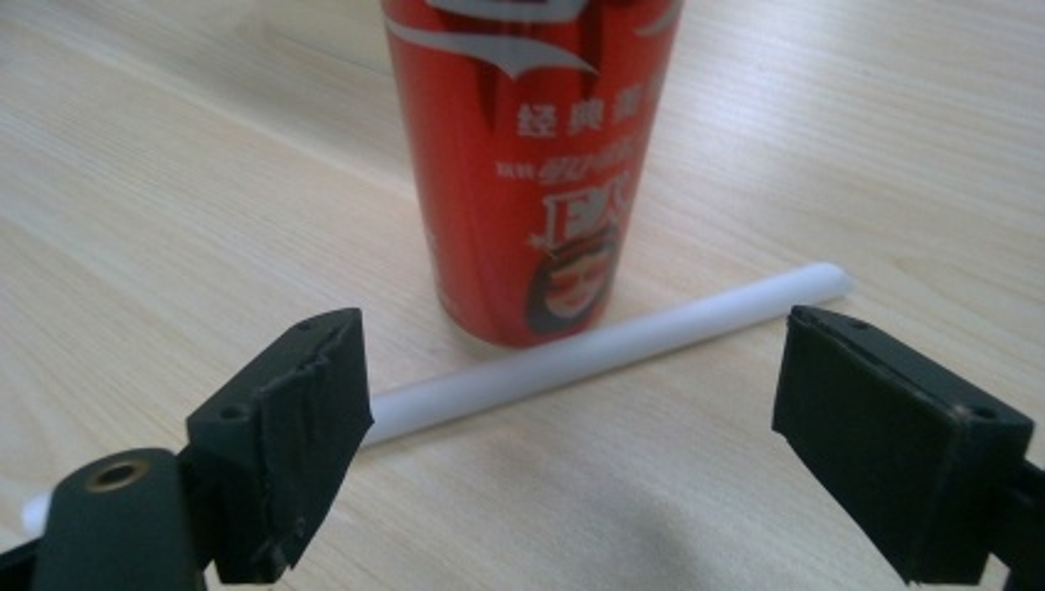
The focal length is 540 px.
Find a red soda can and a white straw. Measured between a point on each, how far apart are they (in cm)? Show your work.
Red soda can: at (531, 158), depth ≈ 10.1 cm
White straw: at (592, 358), depth ≈ 15.4 cm
Difference in the image plane ≈ 4.7 cm
Depth difference = 15.4 - 10.1 = 5.3 cm
Straight-line distance = √(difference in the image plane² + depth difference²) = √(4.7² + 5.3²) = 7.1 cm
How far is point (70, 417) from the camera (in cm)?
14.6
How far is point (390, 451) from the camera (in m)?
0.142
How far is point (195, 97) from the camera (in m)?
0.233
